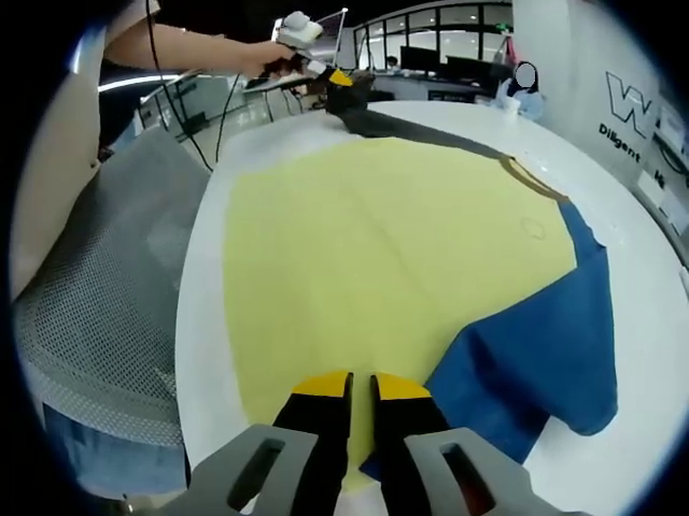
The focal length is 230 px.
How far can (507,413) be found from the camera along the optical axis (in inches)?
3.61

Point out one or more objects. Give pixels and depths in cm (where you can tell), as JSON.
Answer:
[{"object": "brown neck band", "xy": [535, 182]}, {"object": "blue sleeve", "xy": [538, 366], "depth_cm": 9.0}, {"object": "shirt", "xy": [388, 247], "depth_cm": 18.4}]

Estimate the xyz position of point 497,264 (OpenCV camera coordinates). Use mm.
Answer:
(117, -3, 165)

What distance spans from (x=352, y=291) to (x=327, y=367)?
0.183 ft

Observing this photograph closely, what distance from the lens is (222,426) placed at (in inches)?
3.98

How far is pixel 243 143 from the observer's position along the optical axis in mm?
435

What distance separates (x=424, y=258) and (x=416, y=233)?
2.9 cm

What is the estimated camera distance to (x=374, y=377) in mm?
111

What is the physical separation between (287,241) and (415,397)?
0.536 ft

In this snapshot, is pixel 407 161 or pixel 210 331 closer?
pixel 210 331

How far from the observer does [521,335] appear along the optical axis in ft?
0.344

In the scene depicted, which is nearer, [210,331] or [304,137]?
[210,331]

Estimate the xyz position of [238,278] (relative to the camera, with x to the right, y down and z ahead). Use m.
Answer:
(-0.100, 0.009, 0.175)

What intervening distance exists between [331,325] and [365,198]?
141 millimetres

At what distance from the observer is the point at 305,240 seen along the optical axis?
0.197 meters

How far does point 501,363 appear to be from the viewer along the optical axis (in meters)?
0.099

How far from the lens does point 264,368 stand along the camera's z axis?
0.128 metres

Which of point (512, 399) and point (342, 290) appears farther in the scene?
point (342, 290)
